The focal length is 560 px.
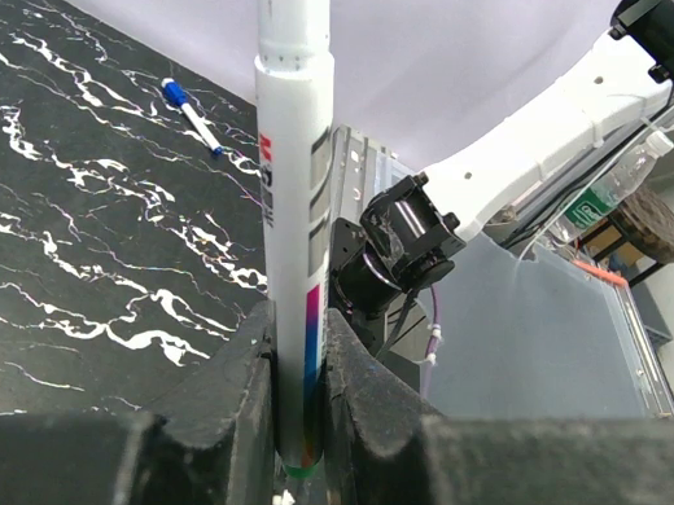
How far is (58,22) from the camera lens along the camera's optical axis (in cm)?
59.5

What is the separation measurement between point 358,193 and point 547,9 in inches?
12.17

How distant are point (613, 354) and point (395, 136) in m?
0.442

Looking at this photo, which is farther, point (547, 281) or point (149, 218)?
point (547, 281)

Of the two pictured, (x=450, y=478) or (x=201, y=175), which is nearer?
(x=450, y=478)

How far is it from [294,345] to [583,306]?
0.851 m

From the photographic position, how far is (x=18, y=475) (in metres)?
0.031

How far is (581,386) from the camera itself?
2.385 ft

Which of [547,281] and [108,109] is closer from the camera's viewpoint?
[108,109]

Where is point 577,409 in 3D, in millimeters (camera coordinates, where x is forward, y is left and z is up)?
(693, -291, -191)

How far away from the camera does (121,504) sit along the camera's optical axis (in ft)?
0.107

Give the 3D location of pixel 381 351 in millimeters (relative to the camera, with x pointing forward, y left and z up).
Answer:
(549, -43, -96)

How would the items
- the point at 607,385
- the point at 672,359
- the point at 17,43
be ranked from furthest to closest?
the point at 672,359, the point at 607,385, the point at 17,43

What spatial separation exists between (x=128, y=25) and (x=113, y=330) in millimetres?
444

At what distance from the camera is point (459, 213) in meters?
0.474

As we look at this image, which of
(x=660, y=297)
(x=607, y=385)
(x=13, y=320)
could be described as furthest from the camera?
(x=660, y=297)

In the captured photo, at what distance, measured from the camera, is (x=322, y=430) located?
0.386 feet

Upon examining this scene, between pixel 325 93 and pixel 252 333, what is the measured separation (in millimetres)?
55

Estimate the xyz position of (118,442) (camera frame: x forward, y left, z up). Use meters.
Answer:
(0.034, 0.013, -0.012)

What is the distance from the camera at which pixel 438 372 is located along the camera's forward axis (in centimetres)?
59.3

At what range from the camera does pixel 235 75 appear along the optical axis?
0.712m

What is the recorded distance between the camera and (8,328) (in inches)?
14.70

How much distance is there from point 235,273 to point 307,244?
440 millimetres
